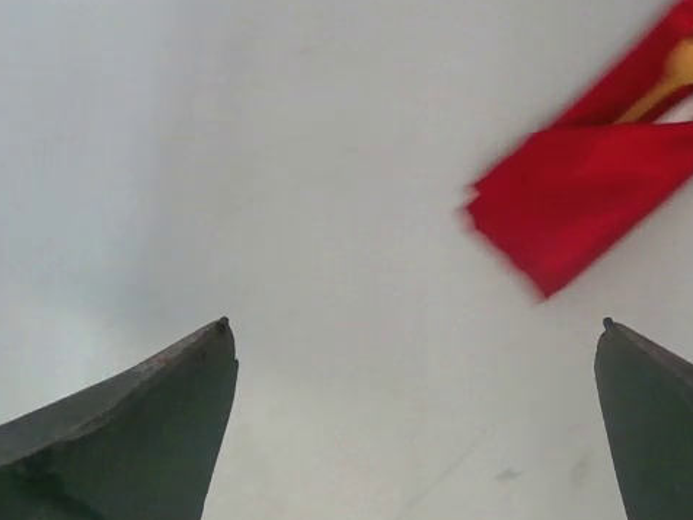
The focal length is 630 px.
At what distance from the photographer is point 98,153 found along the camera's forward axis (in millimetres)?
626

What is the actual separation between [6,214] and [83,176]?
0.400 feet

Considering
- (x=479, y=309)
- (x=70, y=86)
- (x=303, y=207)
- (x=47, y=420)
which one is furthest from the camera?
(x=70, y=86)

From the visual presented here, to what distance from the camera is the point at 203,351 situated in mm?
129

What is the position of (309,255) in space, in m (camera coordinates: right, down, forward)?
(-0.027, -0.003, 0.489)

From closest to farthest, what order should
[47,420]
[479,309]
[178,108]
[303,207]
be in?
[47,420], [479,309], [303,207], [178,108]

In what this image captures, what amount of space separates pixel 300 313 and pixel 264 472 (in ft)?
0.424

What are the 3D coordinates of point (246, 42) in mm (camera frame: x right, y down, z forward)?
(-81, -181, 535)

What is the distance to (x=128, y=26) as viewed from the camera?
61.3 cm

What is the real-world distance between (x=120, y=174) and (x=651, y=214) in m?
0.466

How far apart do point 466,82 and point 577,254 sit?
0.146m

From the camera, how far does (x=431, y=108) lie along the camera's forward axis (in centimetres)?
44.1

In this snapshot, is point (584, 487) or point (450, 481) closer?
point (584, 487)

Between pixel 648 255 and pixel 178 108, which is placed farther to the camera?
pixel 178 108

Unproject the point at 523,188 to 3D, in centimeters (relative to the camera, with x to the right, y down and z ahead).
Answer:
(10.8, -4.3, 37.1)

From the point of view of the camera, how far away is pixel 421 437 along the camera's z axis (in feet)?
1.418

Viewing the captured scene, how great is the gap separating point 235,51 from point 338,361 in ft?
0.901

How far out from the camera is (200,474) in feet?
0.420

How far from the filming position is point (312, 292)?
0.486 m

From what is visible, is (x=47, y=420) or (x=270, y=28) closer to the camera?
(x=47, y=420)

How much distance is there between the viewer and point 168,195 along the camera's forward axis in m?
0.573

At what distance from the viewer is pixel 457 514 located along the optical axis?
415 millimetres

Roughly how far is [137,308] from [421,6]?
35.6cm
